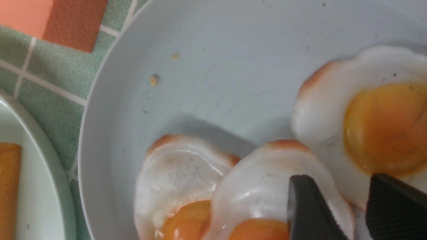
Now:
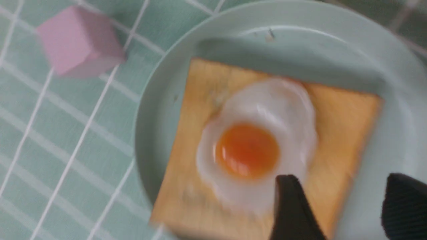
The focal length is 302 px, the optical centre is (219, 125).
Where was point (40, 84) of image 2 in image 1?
out of view
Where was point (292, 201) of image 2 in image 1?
on the gripper
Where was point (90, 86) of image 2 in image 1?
out of view
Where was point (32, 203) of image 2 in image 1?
out of view
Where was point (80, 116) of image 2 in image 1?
out of view
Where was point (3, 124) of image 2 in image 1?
out of view
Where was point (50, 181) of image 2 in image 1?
out of view
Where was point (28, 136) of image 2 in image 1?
out of view
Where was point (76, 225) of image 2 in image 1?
out of view
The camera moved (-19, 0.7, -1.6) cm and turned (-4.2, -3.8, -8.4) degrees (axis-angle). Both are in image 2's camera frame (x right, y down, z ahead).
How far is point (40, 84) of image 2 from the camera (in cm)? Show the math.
Match in image 1: out of view, so can't triangulate
Estimated depth ≈ 28.0 cm
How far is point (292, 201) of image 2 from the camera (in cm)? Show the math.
Match in image 1: it moves with the camera, so can't triangulate
Estimated depth ≈ 9.4 cm
